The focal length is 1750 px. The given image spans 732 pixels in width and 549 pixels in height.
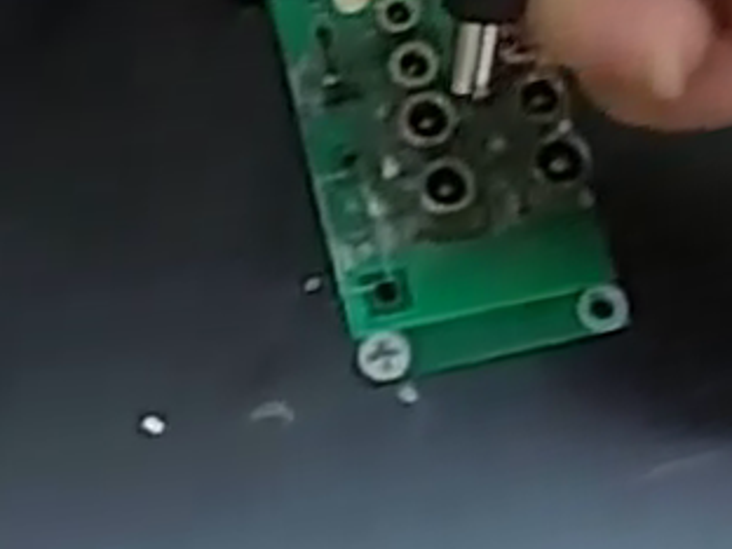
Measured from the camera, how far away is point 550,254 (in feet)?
0.848

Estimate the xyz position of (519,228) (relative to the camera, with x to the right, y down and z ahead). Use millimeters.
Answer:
(23, -7, 259)

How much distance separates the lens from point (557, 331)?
0.843ft

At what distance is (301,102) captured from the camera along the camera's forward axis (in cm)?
26.4

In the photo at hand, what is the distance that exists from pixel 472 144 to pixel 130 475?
0.450ft

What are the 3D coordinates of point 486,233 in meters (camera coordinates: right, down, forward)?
(0.018, -0.006, 0.259)

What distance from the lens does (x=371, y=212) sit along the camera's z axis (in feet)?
0.853

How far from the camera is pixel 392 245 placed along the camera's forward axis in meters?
0.258

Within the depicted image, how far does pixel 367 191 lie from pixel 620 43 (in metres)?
0.079

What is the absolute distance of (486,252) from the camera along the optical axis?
0.848 ft

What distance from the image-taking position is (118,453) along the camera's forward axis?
366 mm

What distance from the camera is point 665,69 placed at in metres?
0.184

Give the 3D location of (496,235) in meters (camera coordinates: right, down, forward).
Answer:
(0.019, -0.006, 0.259)

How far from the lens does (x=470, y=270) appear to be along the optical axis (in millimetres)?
258
